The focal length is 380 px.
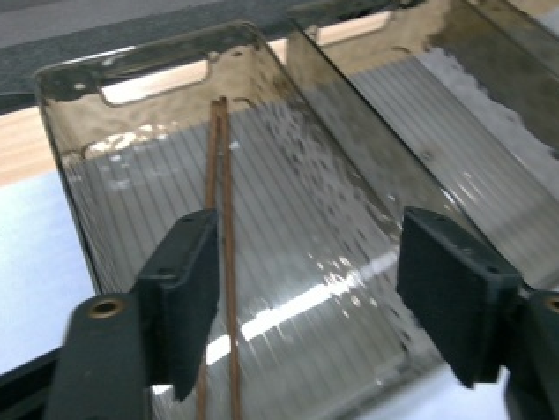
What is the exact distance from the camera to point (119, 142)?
31.0 cm

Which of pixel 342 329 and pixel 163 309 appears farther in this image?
pixel 342 329

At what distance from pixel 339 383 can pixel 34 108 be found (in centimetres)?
34.8

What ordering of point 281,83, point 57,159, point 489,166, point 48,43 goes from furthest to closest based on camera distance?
point 48,43 → point 489,166 → point 281,83 → point 57,159

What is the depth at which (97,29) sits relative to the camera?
139.2 centimetres

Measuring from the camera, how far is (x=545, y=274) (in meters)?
0.28

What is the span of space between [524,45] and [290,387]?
0.34 m

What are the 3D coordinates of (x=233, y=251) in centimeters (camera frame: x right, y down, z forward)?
(-3.2, 2.9, 26.9)

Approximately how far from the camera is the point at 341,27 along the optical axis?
1.105 ft

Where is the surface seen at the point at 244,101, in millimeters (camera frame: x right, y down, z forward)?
(-31, -97, 342)

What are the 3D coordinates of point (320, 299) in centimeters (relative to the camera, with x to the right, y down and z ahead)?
(2.7, 6.0, 25.7)

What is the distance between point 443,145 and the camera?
0.34 metres

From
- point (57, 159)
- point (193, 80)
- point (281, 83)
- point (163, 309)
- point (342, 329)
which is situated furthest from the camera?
point (193, 80)

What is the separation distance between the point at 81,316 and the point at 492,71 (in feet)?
1.20

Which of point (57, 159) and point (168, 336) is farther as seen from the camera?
point (57, 159)

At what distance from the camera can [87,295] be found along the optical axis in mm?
248

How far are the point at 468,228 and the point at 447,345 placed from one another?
0.483 ft

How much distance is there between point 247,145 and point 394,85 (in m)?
0.16

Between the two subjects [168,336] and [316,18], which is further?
[316,18]

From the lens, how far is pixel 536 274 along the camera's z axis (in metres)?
0.28

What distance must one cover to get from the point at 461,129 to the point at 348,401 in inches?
10.08

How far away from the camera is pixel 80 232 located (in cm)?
18.5

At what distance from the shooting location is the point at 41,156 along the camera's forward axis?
1.049 ft
